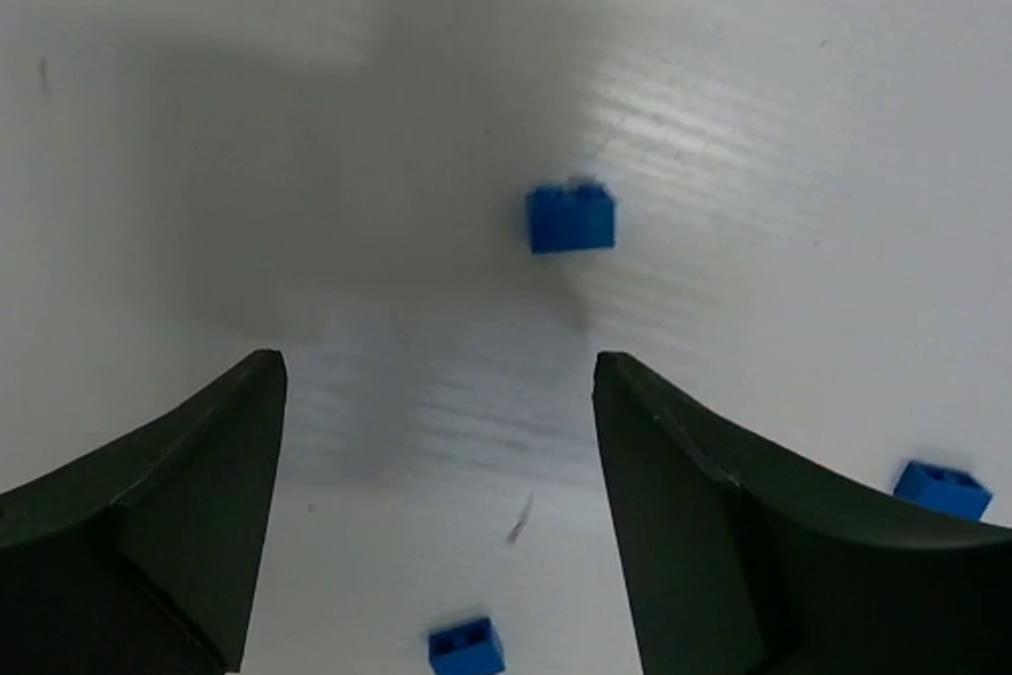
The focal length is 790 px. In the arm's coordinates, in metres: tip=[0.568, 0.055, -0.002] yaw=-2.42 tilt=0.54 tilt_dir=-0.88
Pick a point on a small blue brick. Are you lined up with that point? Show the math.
Small blue brick: at (465, 651)
Going straight down, the gripper lands at: (436, 338)
Gap right in the picture ≈ 0.006 m
Gap up in the picture ≈ -0.078 m
Picture right, in the arm's axes = (cos(yaw), sin(yaw)) = (cos(-2.42), sin(-2.42)) = (-0.751, -0.661)
Picture up, in the arm's axes = (-sin(yaw), cos(yaw)) = (0.661, -0.751)
Move = gap right × picture right + gap up × picture up = 0.006 × (-0.751, -0.661) + (-0.078) × (0.661, -0.751) = (-0.056, 0.055) m
New position = tip + move = (0.568, 0.055) + (-0.056, 0.055) = (0.512, 0.110) m
Length of the move = √((-0.056)² + 0.055²) = 0.078 m
Lined up (within 0.02 m)? 0.078 ≥ 0.02, so no
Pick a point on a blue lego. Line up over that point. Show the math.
Blue lego: at (942, 489)
Going straight down, the gripper lands at: (436, 338)
Gap right in the picture ≈ 0.110 m
Gap up in the picture ≈ -0.035 m
Picture right, in the arm's axes = (cos(yaw), sin(yaw)) = (cos(-2.42), sin(-2.42)) = (-0.751, -0.661)
Picture up, in the arm's axes = (-sin(yaw), cos(yaw)) = (0.661, -0.751)
Move = gap right × picture right + gap up × picture up = 0.110 × (-0.751, -0.661) + (-0.035) × (0.661, -0.751) = (-0.106, -0.046) m
New position = tip + move = (0.568, 0.055) + (-0.106, -0.046) = (0.462, 0.009) m
Length of the move = √((-0.106)² + (-0.046)²) = 0.116 m
Lined up to begin with (within 0.02 m)? 0.116 ≥ 0.02, so no
